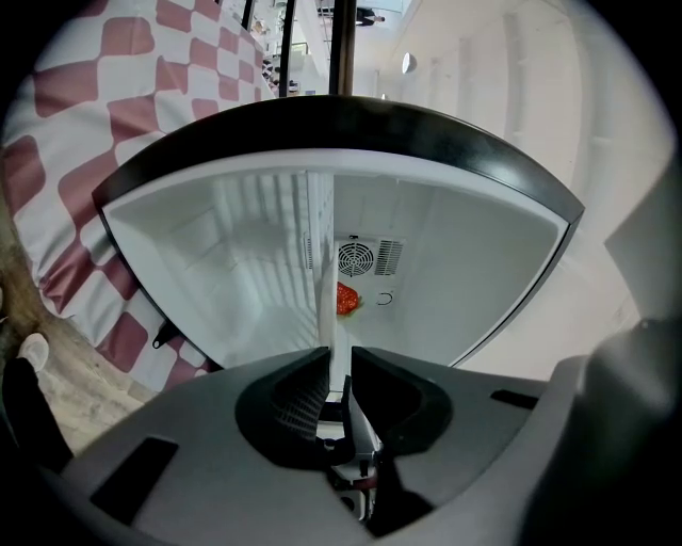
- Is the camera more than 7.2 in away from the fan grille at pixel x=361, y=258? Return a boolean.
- True
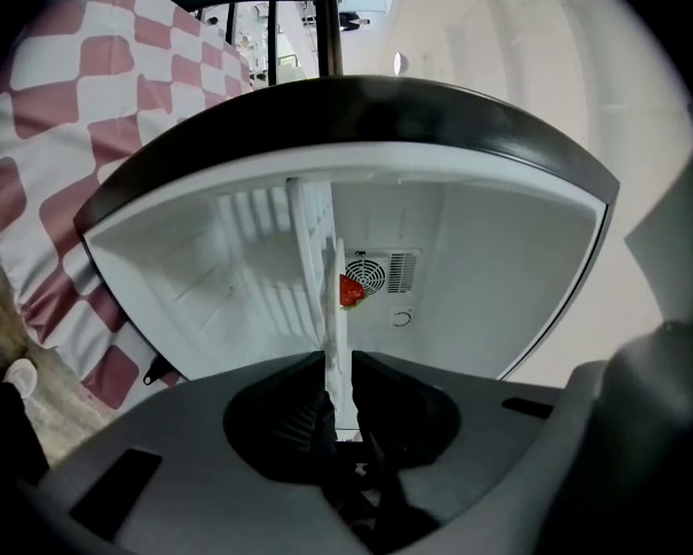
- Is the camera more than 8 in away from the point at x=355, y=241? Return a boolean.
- True
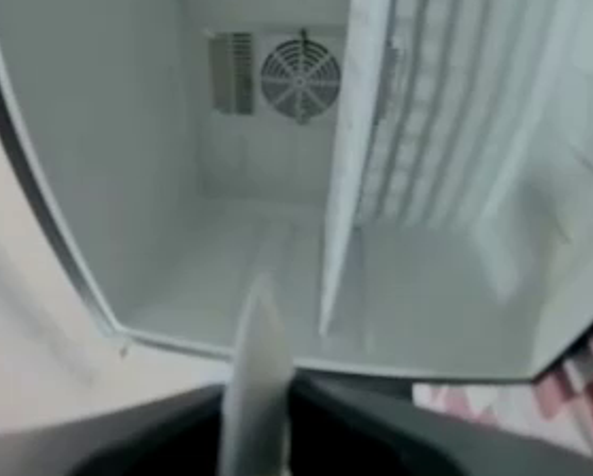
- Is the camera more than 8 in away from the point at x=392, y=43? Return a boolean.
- True
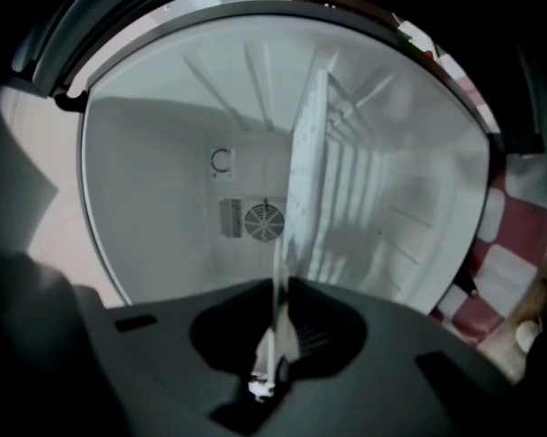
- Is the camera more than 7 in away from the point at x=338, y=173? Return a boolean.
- True
